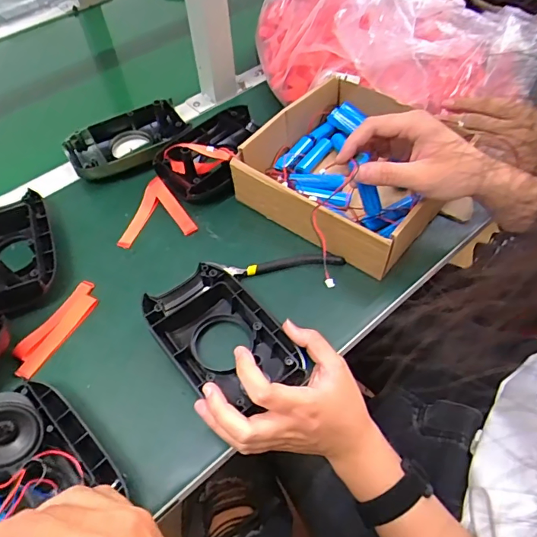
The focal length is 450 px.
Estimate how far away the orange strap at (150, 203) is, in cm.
53.6
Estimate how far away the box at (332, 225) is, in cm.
52.7
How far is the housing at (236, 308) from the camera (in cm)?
41.9
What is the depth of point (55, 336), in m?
0.456
